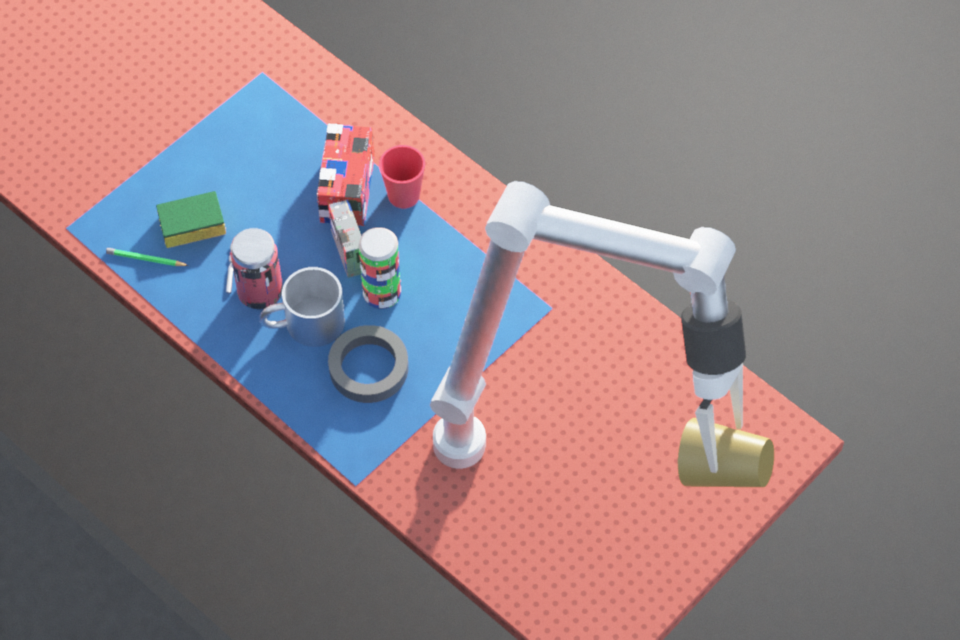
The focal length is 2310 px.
what is the distance from camera to the can located at <380, 268> minus the distance to the spot at <692, 342>
A. 1.94m B. 0.93m C. 4.04m D. 0.44m
Answer:
D
In this image, is the jar located at <256, 268> over 6m away from the camera?
A. No B. Yes
Answer:
A
For this image, is the cup located at <402, 174> less than 2m away from the camera?
A. No B. Yes
Answer:
A
How far off is the can located at <380, 268> from the jar located at <256, 268>?
A. 0.35m B. 0.17m
Answer:
B
Work out which of the spot at <599, 122> and the pencil located at <144, 257> is closer to the camera.
A. the spot at <599, 122> B. the pencil located at <144, 257>
Answer:
B
What is the distance between the camera and the spot at <410, 178>?
A. 3.32m B. 6.40m
Answer:
A
